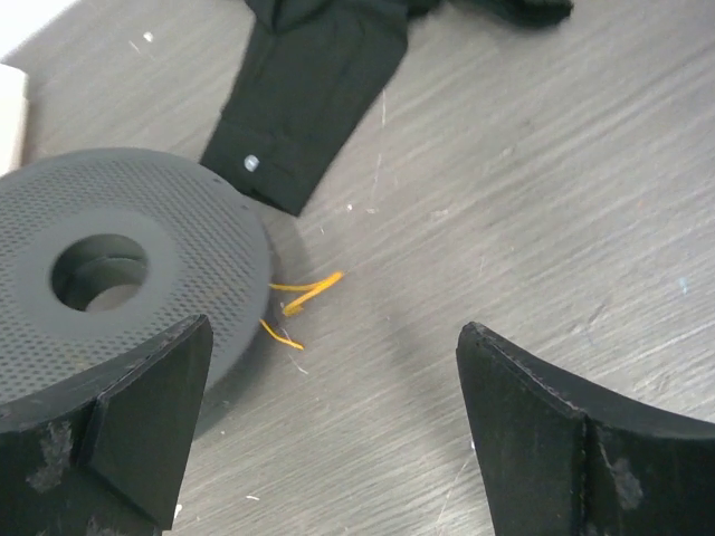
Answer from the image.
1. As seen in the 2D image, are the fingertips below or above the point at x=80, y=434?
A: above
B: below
A
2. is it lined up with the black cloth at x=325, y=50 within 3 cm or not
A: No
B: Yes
A
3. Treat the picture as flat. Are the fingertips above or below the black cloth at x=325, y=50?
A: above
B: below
B
